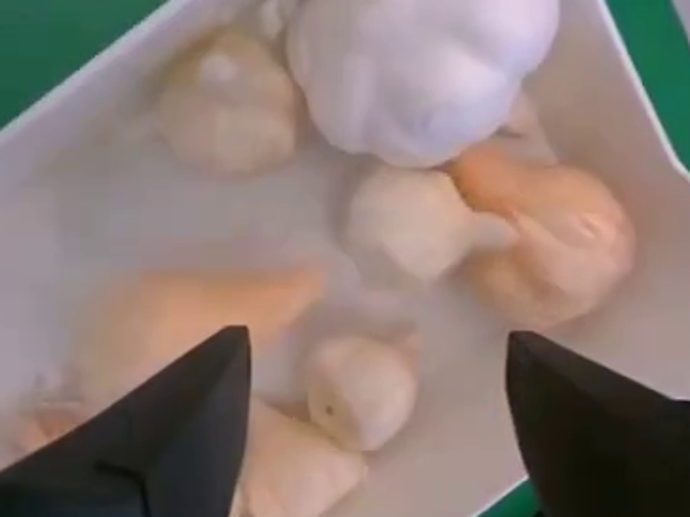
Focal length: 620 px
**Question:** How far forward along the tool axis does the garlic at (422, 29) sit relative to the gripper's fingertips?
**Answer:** about 0.039 m

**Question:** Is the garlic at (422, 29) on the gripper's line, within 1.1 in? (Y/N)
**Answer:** N

